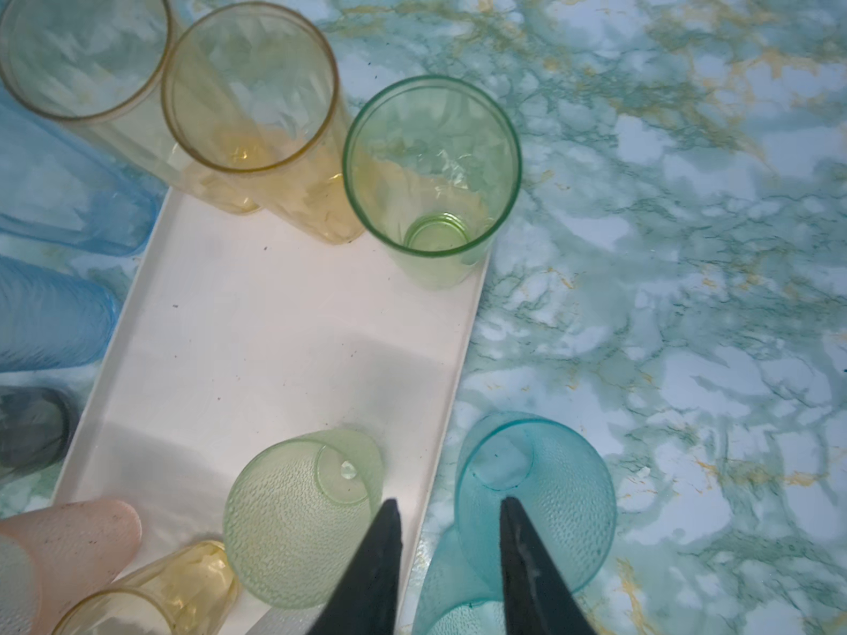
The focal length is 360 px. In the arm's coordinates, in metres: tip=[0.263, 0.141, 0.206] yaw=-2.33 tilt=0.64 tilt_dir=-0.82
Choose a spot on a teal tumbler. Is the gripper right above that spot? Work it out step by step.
Teal tumbler: pixel (539, 501)
Spot straight below the gripper: (430, 428)
Offset right in the picture ≈ 0.052 m
Offset up in the picture ≈ -0.021 m
Picture right, in the arm's axes = (cos(yaw), sin(yaw)) = (cos(-2.33), sin(-2.33)) = (-0.688, -0.725)
Picture up, in the arm's axes = (-sin(yaw), cos(yaw)) = (0.725, -0.688)
Move = offset right · picture right + offset up · picture up = 0.052 · (-0.688, -0.725) + (-0.021) · (0.725, -0.688) = (-0.051, -0.023) m
Goal = tip + move = (0.263, 0.141) + (-0.051, -0.023) = (0.212, 0.118) m
Length of the move = √((-0.051)² + (-0.023)²) = 0.056 m
Lined up (within 0.02 m)? 0.056 ≥ 0.02, so no
